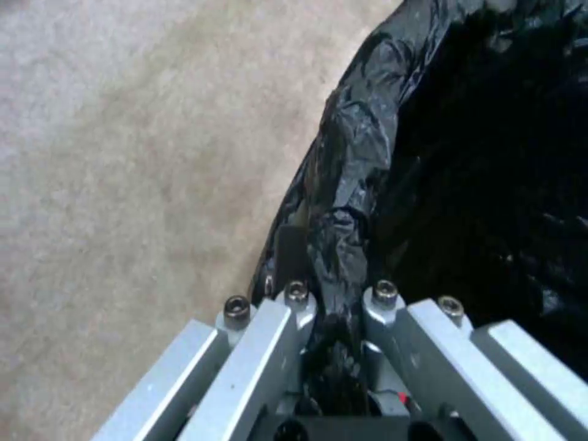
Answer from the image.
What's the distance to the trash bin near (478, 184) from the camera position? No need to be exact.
about 21 centimetres

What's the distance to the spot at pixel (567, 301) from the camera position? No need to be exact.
about 19 centimetres

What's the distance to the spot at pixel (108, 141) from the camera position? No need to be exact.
about 33 centimetres

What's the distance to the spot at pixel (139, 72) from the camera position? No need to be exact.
about 36 centimetres

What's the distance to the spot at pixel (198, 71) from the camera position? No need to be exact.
about 39 centimetres

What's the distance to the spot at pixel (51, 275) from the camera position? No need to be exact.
about 27 centimetres

